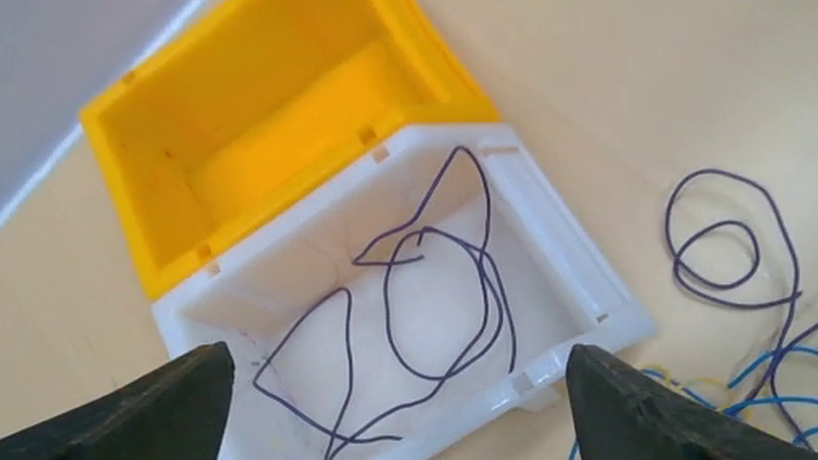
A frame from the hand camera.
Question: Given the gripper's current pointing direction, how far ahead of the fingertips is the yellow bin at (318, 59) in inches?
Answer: 9.9 inches

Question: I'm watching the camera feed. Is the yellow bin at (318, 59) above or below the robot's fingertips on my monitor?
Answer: Above

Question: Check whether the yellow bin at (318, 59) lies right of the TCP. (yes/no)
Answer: No

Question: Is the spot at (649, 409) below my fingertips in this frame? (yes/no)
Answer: Yes

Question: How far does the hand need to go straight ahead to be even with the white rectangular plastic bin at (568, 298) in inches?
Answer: 3.3 inches

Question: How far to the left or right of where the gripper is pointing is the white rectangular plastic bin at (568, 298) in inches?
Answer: 2.7 inches to the right

